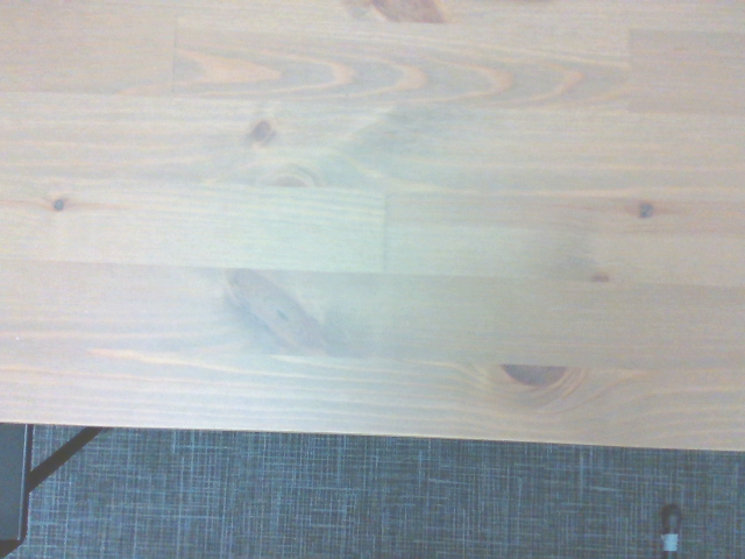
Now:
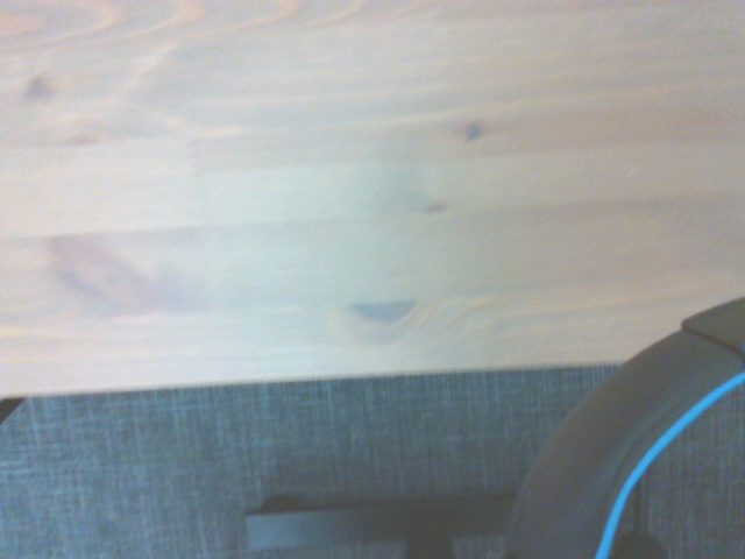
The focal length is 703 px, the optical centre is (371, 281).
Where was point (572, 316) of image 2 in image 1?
[717, 404]
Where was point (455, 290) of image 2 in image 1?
[607, 366]
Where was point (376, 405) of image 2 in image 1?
[395, 536]
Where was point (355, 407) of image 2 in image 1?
[373, 535]
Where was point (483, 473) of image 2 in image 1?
out of view
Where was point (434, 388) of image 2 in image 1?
[458, 524]
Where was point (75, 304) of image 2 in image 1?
[240, 338]
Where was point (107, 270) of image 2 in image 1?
[277, 309]
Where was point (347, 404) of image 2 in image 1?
[365, 532]
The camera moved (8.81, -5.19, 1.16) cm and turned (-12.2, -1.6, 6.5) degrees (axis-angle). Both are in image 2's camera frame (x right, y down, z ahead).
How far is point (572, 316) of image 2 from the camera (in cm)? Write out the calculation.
Match in image 1: (717, 404)
Lens distortion: small
With the camera's turn undone = (717, 404) rotated by (12.2, 1.6, -6.5) degrees = (742, 213)
Parallax in x = 742 - 572 = 170 px
Pixels from centre = 742 - 371 = 371 px
Depth = (focal length × move right - pixels from centre × move ahead) / parallax = (703 × 8.81 - 371 × 1.16) / 170 = (6193.43 - 430.36) / 170 = 5763.07 / 170 = 33.9 cm
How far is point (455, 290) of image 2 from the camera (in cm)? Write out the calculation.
Match in image 1: (607, 366)
Lens distortion: small
With the camera's turn undone = (607, 366) rotated by (12.2, 1.6, -6.5) degrees = (629, 187)
Parallax in x = 629 - 455 = 174 px
Pixels from centre = 629 - 371 = 258 px
Depth = (focal length × move right - pixels from centre × move ahead) / parallax = (703 × 8.81 - 258 × 1.16) / 174 = (6193.43 - 299.28) / 174 = 5894.15 / 174 = 33.9 cm
